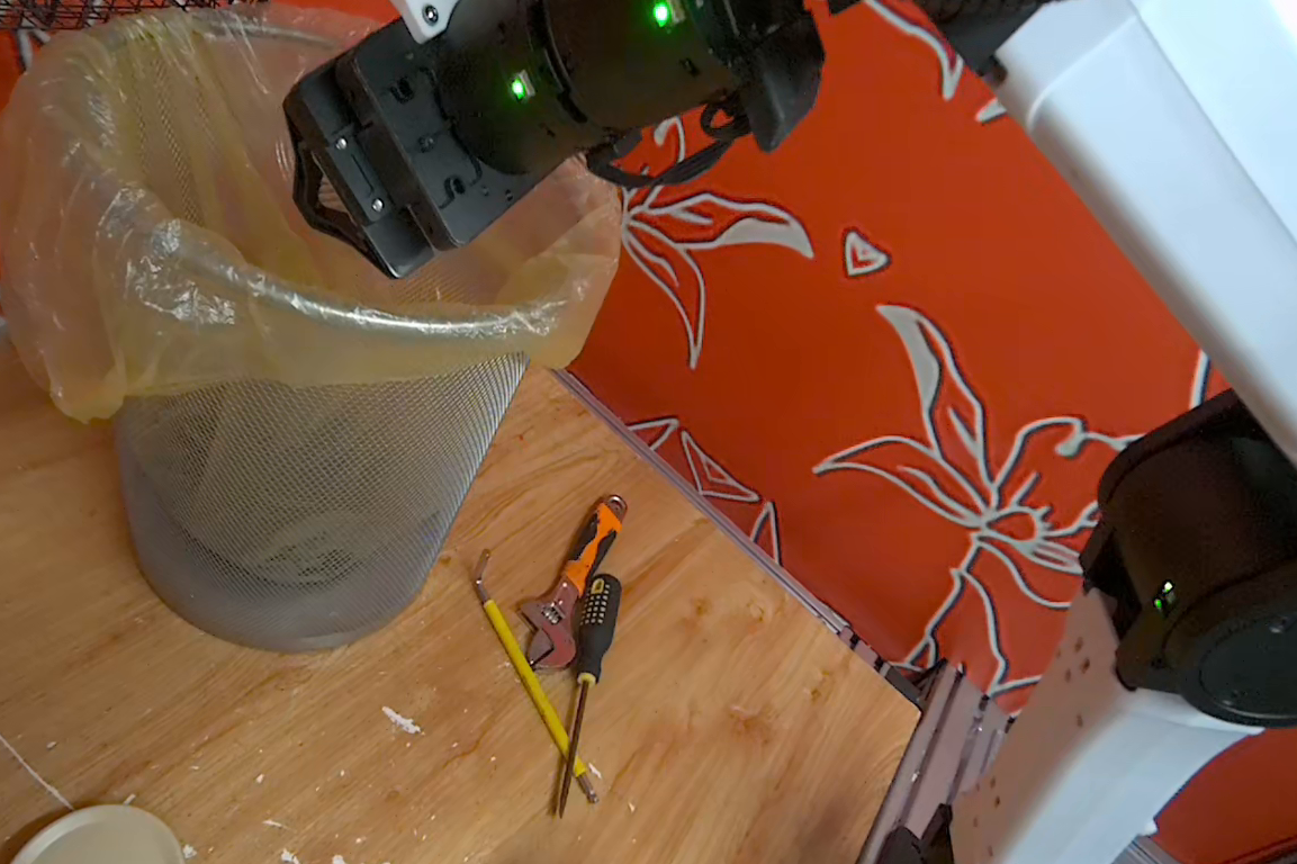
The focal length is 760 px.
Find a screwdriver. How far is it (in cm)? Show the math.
Pixel: (599, 609)
Edge pixels: (561, 816), (605, 573)
Apparent span = sqrt((605 - 561)^2 + (816 - 573)^2) = 247 px
Actual span ≈ 18.3 cm
Depth = focal length * actual span / apparent span = 760 * 18.3 / 247 = 56.3 cm
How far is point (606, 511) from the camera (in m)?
0.695
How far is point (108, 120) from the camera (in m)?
0.349
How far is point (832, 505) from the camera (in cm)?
78.1
